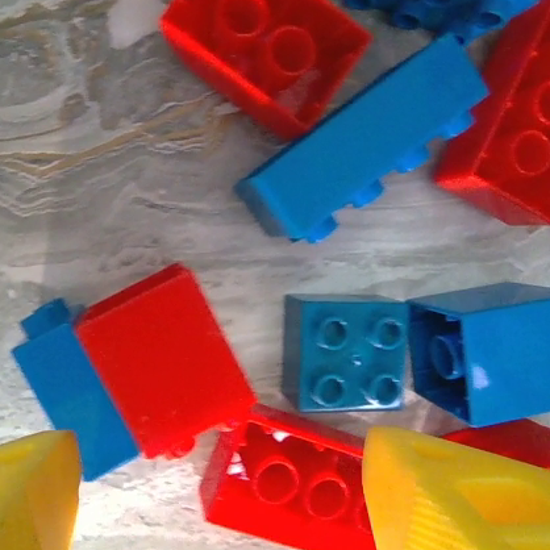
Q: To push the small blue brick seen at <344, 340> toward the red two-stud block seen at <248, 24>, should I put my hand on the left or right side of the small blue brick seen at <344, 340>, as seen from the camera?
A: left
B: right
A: B
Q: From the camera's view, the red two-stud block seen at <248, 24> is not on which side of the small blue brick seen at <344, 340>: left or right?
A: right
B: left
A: A
